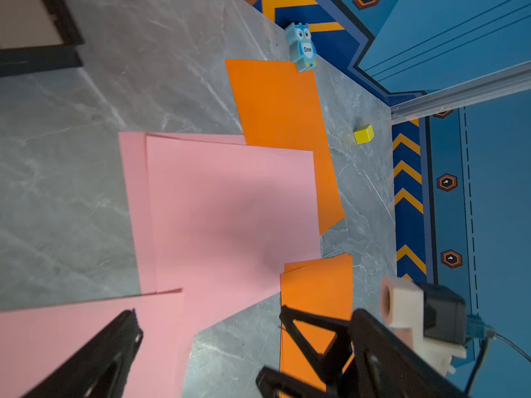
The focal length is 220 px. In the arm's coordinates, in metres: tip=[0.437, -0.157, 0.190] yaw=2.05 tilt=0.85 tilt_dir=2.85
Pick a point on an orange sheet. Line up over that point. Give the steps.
Orange sheet: at (275, 93)
Where the gripper would land: (142, 262)
Offset right in the picture ≈ 0.191 m
Offset up in the picture ≈ 0.232 m
Picture right, in the arm's axes = (cos(yaw), sin(yaw)) = (cos(2.05), sin(2.05)) = (-0.461, 0.887)
Picture up, in the arm's axes = (-sin(yaw), cos(yaw)) = (-0.887, -0.461)
Move = offset right * picture right + offset up * picture up = 0.191 * (-0.461, 0.887) + 0.232 * (-0.887, -0.461) = (-0.294, 0.062) m
Goal = tip + move = (0.437, -0.157) + (-0.294, 0.062) = (0.143, -0.095) m
Distance to move = sqrt((-0.294)^2 + 0.062^2) = 0.300 m
Lined up to begin with (within 0.02 m)? 0.300 >= 0.02, so no
